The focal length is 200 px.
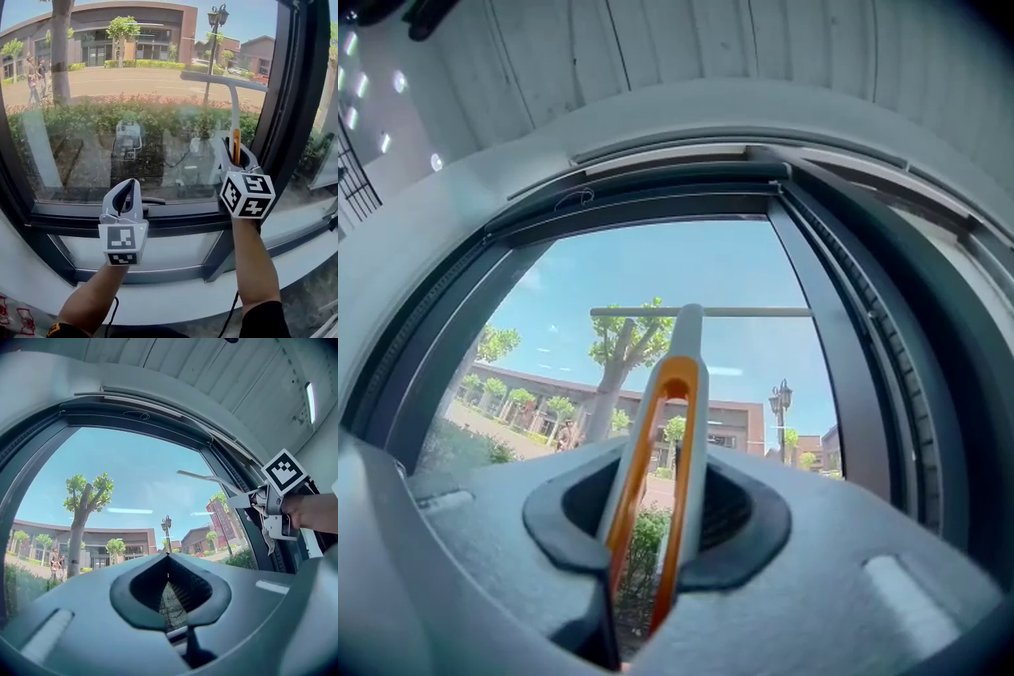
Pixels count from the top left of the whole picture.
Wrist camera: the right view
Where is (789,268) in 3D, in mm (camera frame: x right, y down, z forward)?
(168, -101, 268)

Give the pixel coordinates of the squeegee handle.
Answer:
(658, 463)

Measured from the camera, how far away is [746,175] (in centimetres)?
30.9

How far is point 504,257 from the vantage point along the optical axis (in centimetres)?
49.7

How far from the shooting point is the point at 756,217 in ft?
1.262

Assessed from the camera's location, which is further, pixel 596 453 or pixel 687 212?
pixel 687 212

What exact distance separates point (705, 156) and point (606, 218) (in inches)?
31.01

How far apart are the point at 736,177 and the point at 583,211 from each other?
0.321 meters

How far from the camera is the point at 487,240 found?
0.424m

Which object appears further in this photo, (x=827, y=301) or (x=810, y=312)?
(x=810, y=312)

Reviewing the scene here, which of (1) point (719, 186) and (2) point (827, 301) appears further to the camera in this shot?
(1) point (719, 186)

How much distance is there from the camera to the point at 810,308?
0.709 ft

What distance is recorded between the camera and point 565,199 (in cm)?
36.4

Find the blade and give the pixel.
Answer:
(695, 313)

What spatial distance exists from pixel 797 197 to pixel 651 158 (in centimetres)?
95.4

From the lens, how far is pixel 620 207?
1.198ft

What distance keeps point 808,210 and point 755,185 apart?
151mm

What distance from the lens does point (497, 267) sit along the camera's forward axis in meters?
0.475

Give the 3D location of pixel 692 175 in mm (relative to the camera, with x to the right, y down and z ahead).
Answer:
(36, -313, 325)
